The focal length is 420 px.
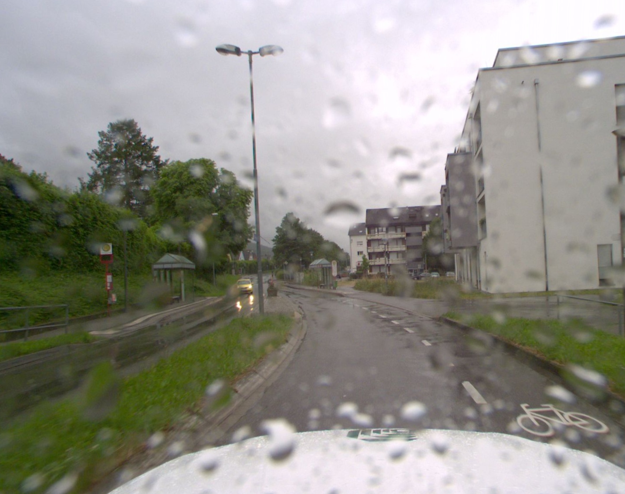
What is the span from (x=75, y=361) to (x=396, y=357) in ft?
29.7

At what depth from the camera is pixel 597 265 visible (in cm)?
2224

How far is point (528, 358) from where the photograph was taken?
6.68 metres

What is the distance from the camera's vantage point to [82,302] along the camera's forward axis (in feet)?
62.3

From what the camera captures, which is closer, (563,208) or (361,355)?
(361,355)

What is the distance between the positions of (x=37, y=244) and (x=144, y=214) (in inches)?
1687

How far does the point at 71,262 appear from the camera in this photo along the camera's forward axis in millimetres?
22058

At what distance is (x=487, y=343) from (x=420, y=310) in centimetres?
750

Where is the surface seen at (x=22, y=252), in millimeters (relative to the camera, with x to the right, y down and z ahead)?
(-11308, 301, 18830)

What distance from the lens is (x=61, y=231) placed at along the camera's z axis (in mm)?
21188

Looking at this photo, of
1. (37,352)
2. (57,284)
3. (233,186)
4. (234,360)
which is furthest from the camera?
(233,186)

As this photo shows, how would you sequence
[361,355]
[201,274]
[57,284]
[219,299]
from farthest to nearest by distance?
[201,274] → [219,299] → [57,284] → [361,355]

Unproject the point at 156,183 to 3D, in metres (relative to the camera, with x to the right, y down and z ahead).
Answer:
(-17.66, -7.12, 52.98)

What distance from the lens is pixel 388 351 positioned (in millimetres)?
7940

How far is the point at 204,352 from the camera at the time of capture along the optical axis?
715 cm

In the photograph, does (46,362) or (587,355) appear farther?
(46,362)

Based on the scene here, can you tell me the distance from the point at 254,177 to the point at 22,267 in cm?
1170

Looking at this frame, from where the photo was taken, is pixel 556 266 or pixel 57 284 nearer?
pixel 57 284

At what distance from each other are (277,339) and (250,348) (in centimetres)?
201

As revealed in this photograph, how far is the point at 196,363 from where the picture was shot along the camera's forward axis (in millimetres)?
5871

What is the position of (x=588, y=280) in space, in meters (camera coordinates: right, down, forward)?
(16.00, 1.89, 22.33)

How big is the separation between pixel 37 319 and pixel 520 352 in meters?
15.9

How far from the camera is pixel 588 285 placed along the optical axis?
880 inches
